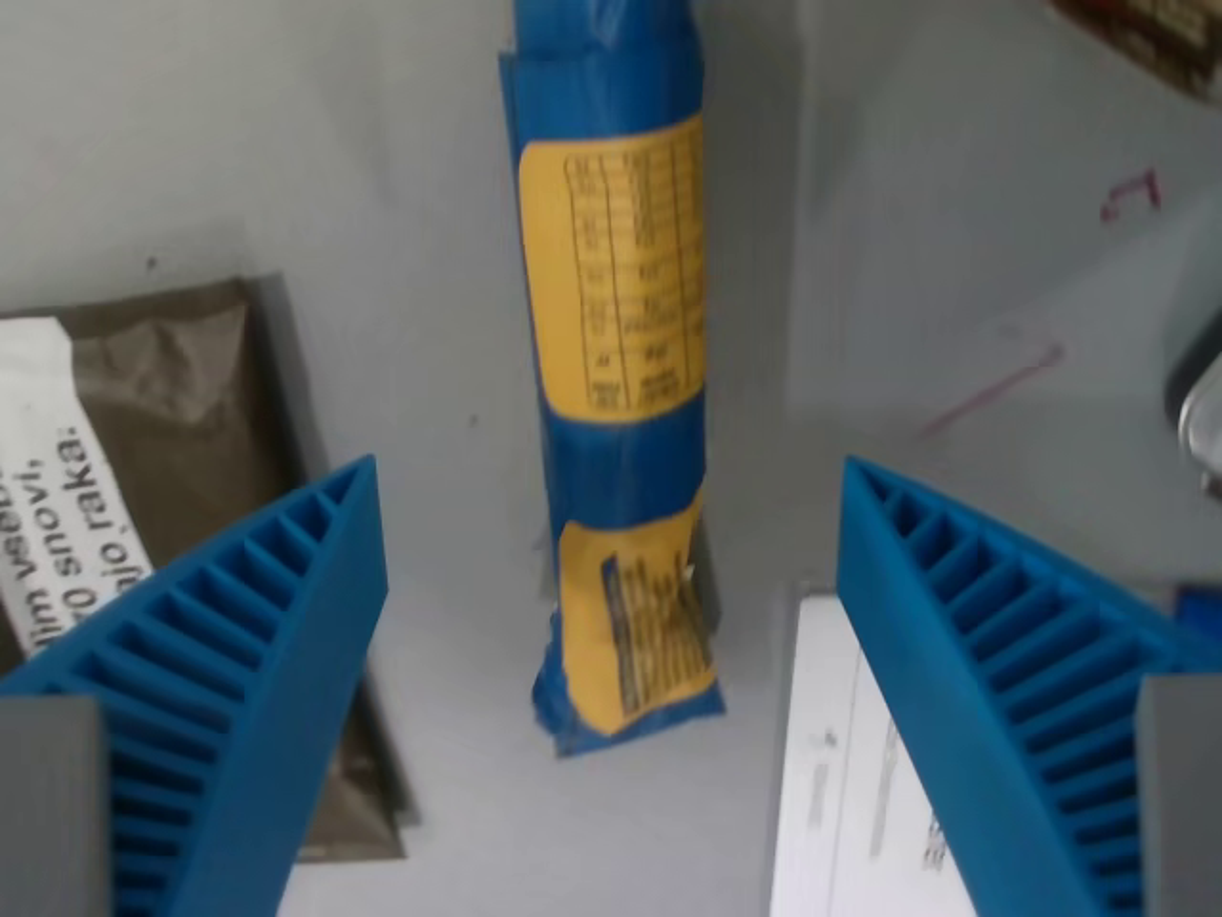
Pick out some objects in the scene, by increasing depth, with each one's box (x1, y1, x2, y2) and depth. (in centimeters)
1. blue plastic object: [500, 0, 726, 755]; 18.6 cm
2. blue wrapped snack package: [502, 0, 724, 755]; 18.6 cm
3. brown packet: [0, 281, 407, 862]; 23.4 cm

